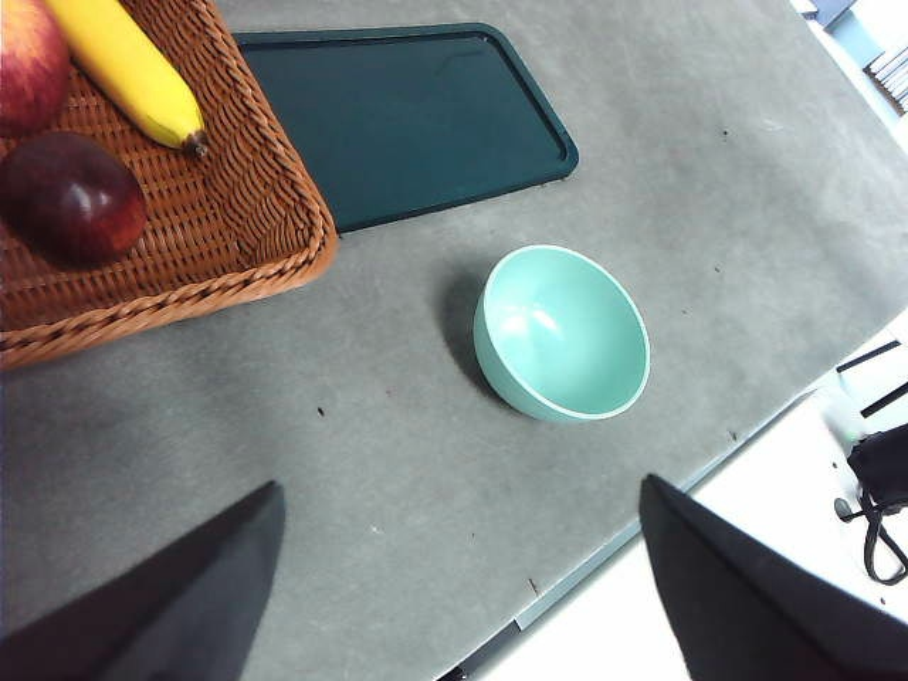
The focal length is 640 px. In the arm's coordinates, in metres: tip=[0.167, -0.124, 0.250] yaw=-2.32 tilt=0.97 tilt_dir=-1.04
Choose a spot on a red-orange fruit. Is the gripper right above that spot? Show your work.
Red-orange fruit: pixel (29, 64)
Going straight down, the gripper lands at: (283, 644)
Error right in the image ≈ -0.166 m
Error up in the image ≈ 0.234 m
Image right, in the arm's axes = (cos(yaw), sin(yaw)) = (cos(-2.32), sin(-2.32)) = (-0.681, -0.732)
Image up, in the arm's axes = (-sin(yaw), cos(yaw)) = (0.732, -0.681)
Move = error right × image right + error up × image up = -0.166 × (-0.681, -0.732) + 0.234 × (0.732, -0.681) = (0.284, -0.038) m
Target = tip + move = (0.167, -0.124) + (0.284, -0.038) = (0.451, -0.162) m
Distance to move = √(0.284² + (-0.038)²) = 0.287 m
Lined up (within 0.02 m)? 0.287 ≥ 0.02, so no
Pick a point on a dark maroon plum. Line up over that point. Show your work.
Dark maroon plum: pixel (71, 199)
Going straight down, the gripper lands at: (283, 644)
Error right in the image ≈ -0.129 m
Error up in the image ≈ 0.168 m
Image right, in the arm's axes = (cos(yaw), sin(yaw)) = (cos(-2.32), sin(-2.32)) = (-0.681, -0.732)
Image up, in the arm's axes = (-sin(yaw), cos(yaw)) = (0.732, -0.681)
Move = error right × image right + error up × image up = -0.129 × (-0.681, -0.732) + 0.168 × (0.732, -0.681) = (0.211, -0.020) m
Target = tip + move = (0.167, -0.124) + (0.211, -0.020) = (0.378, -0.144) m
Distance to move = √(0.211² + (-0.020)²) = 0.212 m
Already lined up (within 0.02 m)? 0.212 ≥ 0.02, so no
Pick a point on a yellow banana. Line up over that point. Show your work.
Yellow banana: pixel (128, 64)
Going straight down, the gripper lands at: (283, 644)
Error right in the image ≈ -0.132 m
Error up in the image ≈ 0.272 m
Image right, in the arm's axes = (cos(yaw), sin(yaw)) = (cos(-2.32), sin(-2.32)) = (-0.681, -0.732)
Image up, in the arm's axes = (-sin(yaw), cos(yaw)) = (0.732, -0.681)
Move = error right × image right + error up × image up = -0.132 × (-0.681, -0.732) + 0.272 × (0.732, -0.681) = (0.289, -0.089) m
Target = tip + move = (0.167, -0.124) + (0.289, -0.089) = (0.456, -0.213) m
Distance to move = √(0.289² + (-0.089)²) = 0.302 m
Already lined up (within 0.02 m)? 0.302 ≥ 0.02, so no
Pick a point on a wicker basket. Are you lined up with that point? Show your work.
Wicker basket: pixel (227, 213)
Going straight down, the gripper lands at: (283, 644)
Error right in the image ≈ -0.068 m
Error up in the image ≈ 0.223 m
Image right, in the arm's axes = (cos(yaw), sin(yaw)) = (cos(-2.32), sin(-2.32)) = (-0.681, -0.732)
Image up, in the arm's axes = (-sin(yaw), cos(yaw)) = (0.732, -0.681)
Move = error right × image right + error up × image up = -0.068 × (-0.681, -0.732) + 0.223 × (0.732, -0.681) = (0.210, -0.102) m
Target = tip + move = (0.167, -0.124) + (0.210, -0.102) = (0.377, -0.226) m
Distance to move = √(0.210² + (-0.102)²) = 0.233 m
Lined up (within 0.02 m)? 0.233 ≥ 0.02, so no
